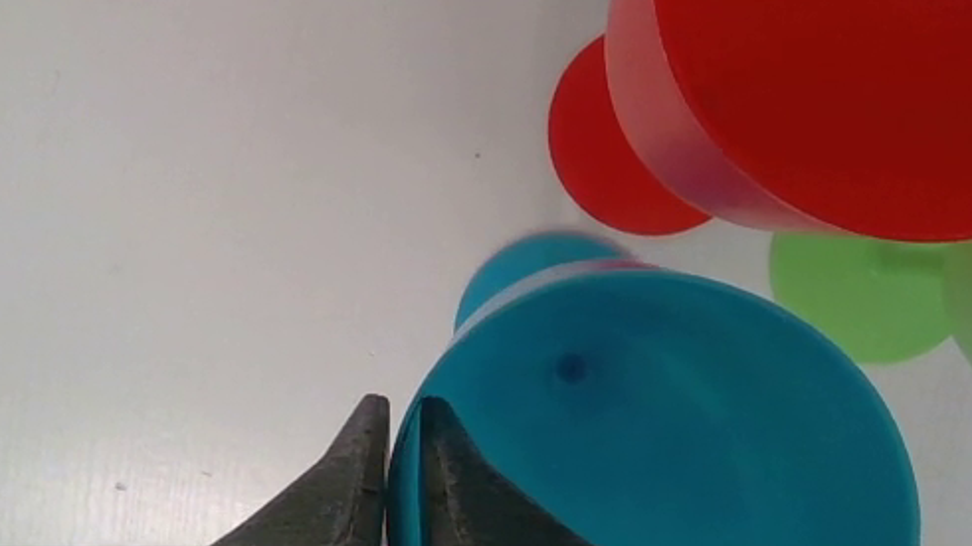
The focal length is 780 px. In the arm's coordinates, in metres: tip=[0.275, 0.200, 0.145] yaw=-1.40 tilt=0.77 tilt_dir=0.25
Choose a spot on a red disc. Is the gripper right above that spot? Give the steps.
Red disc: at (600, 173)
Spot straight below the gripper: (433, 319)
Gap right in the picture: about 0.060 m
Gap up in the picture: about 0.054 m
Picture right, in the arm's axes = (cos(yaw), sin(yaw)) = (cos(-1.40), sin(-1.40)) = (0.170, -0.985)
Picture up, in the arm's axes = (-sin(yaw), cos(yaw)) = (0.985, 0.170)
Move = gap right * picture right + gap up * picture up = 0.060 * (0.170, -0.985) + 0.054 * (0.985, 0.170) = (0.063, -0.050) m
Target = tip + move = (0.275, 0.200) + (0.063, -0.050) = (0.338, 0.150) m
Length of the move = sqrt(0.063^2 + (-0.050)^2) = 0.080 m
Lined up (within 0.02 m)? 0.080 >= 0.02, so no
